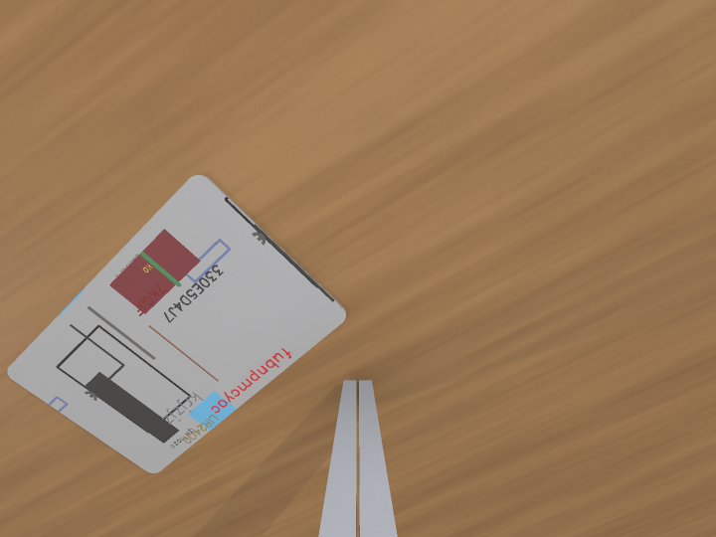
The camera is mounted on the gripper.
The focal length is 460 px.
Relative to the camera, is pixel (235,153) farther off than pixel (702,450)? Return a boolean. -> False
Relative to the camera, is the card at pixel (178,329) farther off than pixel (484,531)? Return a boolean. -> False
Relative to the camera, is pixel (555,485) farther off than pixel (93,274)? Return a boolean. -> True
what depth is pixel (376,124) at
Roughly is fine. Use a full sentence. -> Relative to the camera, pixel (376,124) sits at a depth of 11cm.
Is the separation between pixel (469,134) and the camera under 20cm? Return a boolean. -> True
